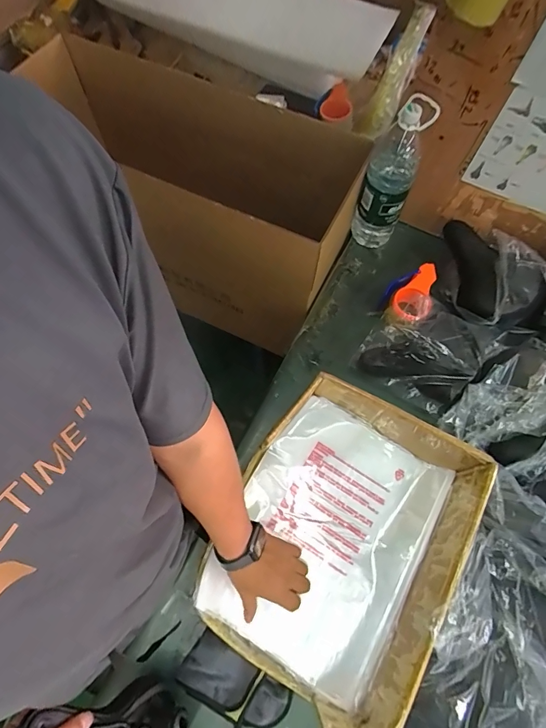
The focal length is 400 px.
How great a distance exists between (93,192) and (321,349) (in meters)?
0.69

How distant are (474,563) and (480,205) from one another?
66.7 cm

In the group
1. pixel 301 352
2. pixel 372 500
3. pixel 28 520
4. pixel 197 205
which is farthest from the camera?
pixel 301 352

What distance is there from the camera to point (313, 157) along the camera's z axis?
0.90 meters

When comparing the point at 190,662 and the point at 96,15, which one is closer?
the point at 190,662

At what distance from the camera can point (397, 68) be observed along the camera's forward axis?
3.396ft

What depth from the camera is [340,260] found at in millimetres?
962

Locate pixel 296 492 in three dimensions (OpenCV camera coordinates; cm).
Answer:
(4.1, 22.8, 71.1)

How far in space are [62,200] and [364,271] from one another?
0.82 m

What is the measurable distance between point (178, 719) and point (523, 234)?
1.04m

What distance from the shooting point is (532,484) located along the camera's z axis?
0.66 meters

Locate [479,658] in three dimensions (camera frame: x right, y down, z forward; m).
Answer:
(0.262, 0.375, 0.511)

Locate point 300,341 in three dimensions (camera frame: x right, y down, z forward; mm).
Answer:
(60, -50, 883)

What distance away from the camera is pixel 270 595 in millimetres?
608

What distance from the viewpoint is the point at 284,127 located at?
2.966ft

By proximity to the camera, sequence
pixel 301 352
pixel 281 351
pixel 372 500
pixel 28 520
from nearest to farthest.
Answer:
1. pixel 28 520
2. pixel 372 500
3. pixel 301 352
4. pixel 281 351

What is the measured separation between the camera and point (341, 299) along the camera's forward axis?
3.015ft

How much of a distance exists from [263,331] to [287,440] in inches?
16.26

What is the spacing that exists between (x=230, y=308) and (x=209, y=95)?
499 mm

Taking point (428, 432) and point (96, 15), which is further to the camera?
point (96, 15)

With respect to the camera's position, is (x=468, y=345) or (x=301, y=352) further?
(x=301, y=352)

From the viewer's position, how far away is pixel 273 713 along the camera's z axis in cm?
62.9

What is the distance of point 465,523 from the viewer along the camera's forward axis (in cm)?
56.8
